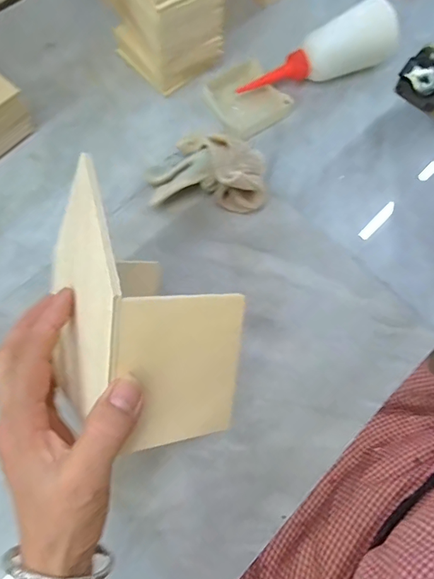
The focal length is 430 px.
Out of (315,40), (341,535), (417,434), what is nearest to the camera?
(341,535)

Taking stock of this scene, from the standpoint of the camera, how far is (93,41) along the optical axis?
49.6 centimetres

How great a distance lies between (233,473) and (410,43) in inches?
20.57

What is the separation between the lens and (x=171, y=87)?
467mm

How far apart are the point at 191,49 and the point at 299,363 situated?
12.92 inches

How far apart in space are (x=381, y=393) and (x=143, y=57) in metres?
0.417

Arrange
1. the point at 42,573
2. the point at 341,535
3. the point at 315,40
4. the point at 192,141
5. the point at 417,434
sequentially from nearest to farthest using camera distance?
the point at 42,573
the point at 341,535
the point at 417,434
the point at 192,141
the point at 315,40

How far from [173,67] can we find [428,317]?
0.358 m

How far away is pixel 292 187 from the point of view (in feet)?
1.456

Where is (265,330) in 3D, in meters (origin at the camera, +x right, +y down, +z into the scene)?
(0.044, 0.037, 0.390)

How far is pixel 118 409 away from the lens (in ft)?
0.673

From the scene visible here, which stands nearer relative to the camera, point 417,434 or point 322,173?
point 417,434

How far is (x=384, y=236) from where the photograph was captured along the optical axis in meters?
0.435

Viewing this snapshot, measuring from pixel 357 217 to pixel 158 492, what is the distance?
1.043 ft

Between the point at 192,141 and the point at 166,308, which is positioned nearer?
the point at 166,308

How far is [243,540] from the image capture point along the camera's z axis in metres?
0.332

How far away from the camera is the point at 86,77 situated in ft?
1.574

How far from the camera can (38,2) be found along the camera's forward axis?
0.509 metres

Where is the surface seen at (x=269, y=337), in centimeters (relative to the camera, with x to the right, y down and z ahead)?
(4.7, 4.3, 38.9)

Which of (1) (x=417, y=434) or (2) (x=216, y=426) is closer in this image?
(2) (x=216, y=426)

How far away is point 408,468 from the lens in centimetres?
35.2

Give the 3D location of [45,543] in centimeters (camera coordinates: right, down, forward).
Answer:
(-8.5, 12.5, 21.3)

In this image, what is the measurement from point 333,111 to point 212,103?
136 mm
